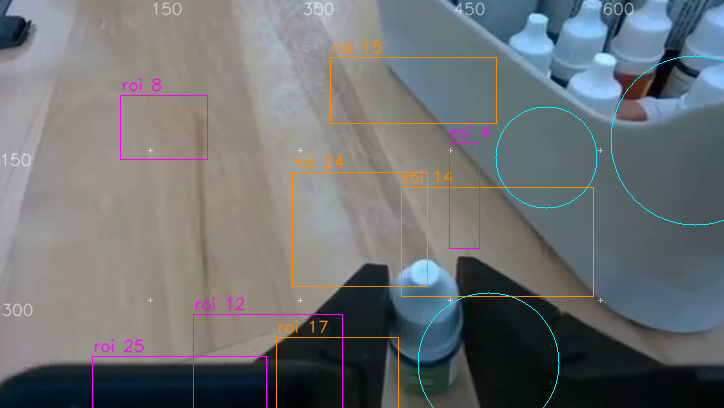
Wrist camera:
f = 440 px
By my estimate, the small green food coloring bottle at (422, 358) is 95 millimeters from the camera.
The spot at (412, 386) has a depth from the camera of 113 millimeters.
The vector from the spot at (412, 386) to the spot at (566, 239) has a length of 63 millimeters.
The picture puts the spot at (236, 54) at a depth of 239 millimeters.
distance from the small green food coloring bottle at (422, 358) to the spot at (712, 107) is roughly 71 millimeters
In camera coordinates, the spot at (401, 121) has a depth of 192 millimeters.
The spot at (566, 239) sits 130 millimeters from the camera.
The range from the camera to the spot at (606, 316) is 127 millimeters.
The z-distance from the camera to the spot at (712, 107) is 68 millimeters.
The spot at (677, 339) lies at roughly 121 millimeters from the camera.
